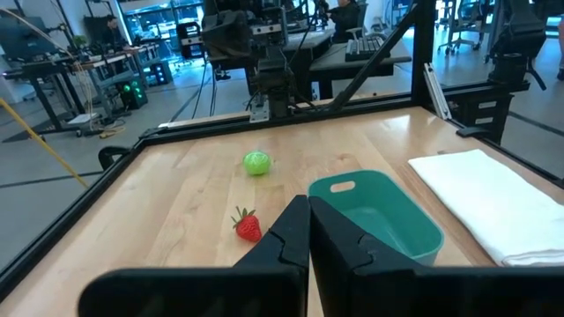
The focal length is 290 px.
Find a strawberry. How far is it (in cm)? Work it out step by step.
Pixel: (248, 228)
Edge pixels: (243, 211), (249, 240)
Size in pixels = √((249 − 243)² + (240 − 211)²) = 30 px
Physical size ≈ 4.0 cm
Depth = focal length × physical size / size in pixels = 290 × 4.0 / 30 = 38.7 cm
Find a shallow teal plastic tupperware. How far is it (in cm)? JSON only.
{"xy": [374, 203], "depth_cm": 37.8}
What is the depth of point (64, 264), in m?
0.380
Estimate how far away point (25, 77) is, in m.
3.451
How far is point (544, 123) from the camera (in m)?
2.385
